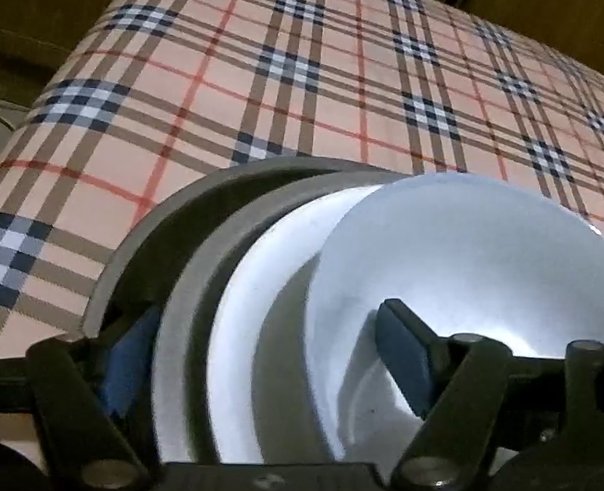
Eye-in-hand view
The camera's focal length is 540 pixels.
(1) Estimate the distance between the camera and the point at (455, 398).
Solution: ~84 mm
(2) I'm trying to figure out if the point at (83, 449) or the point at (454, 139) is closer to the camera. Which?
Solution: The point at (83, 449)
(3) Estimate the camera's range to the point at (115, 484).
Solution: ~61 mm
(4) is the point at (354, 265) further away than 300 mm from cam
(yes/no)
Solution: No
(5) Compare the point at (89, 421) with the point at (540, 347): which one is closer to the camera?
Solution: The point at (89, 421)
